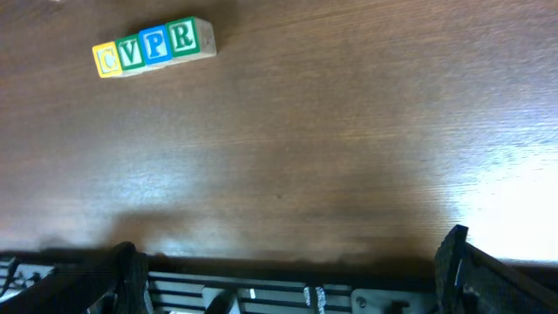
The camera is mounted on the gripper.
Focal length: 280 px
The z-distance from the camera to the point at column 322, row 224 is 0.294m.
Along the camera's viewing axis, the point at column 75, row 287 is 0.062m out.
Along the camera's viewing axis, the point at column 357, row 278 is 0.293m out.
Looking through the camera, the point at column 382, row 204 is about 0.270m away.
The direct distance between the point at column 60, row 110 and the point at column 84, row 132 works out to 0.042m.
